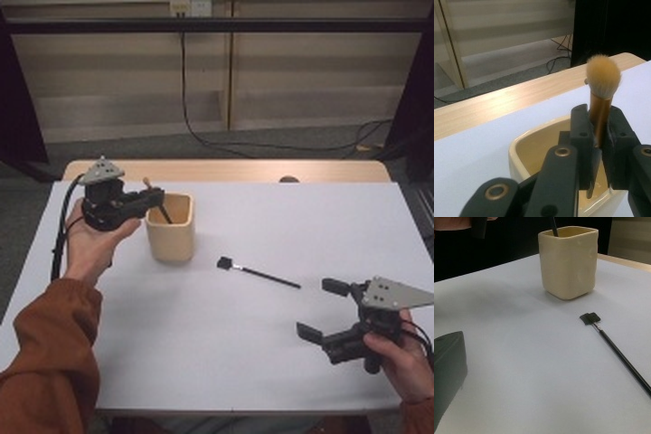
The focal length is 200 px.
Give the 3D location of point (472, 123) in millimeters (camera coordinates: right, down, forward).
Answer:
(-116, 25, 356)

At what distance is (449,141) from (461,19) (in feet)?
3.79

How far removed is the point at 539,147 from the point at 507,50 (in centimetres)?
164.1

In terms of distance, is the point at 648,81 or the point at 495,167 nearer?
the point at 495,167

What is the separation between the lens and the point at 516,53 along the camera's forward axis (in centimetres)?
175.9

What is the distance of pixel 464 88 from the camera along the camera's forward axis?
1.51 m

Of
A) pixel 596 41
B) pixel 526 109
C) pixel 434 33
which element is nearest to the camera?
pixel 526 109

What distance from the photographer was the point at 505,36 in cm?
146.3

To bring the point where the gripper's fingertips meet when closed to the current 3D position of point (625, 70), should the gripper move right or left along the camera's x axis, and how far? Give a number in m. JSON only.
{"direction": "right", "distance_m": 0.188}

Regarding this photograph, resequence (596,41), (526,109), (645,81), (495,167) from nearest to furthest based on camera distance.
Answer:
1. (495,167)
2. (526,109)
3. (645,81)
4. (596,41)

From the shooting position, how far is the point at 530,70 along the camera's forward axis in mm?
1792

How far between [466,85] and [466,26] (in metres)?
0.41

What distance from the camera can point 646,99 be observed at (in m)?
0.39

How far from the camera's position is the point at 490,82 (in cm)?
161.4

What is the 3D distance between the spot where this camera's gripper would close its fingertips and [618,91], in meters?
0.33

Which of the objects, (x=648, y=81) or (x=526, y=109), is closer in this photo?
(x=526, y=109)

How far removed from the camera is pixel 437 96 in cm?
145.5

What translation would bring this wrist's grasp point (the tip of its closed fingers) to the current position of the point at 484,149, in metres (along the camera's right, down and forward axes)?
(-0.107, 0.050, 0.180)

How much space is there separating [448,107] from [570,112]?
0.22 metres

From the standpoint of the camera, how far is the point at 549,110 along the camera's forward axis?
1.172 ft

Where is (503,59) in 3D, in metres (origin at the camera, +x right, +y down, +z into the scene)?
(-0.314, -0.406, 1.694)

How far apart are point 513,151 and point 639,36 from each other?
1266 mm

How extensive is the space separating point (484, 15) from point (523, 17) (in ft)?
0.90

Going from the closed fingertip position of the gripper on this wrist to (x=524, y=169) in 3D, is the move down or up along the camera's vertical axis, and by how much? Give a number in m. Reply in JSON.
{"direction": "down", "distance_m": 0.031}

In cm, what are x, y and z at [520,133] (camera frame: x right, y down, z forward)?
(-3.3, 3.9, 31.5)

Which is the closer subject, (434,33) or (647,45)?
(647,45)

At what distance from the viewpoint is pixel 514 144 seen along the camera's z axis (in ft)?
0.52
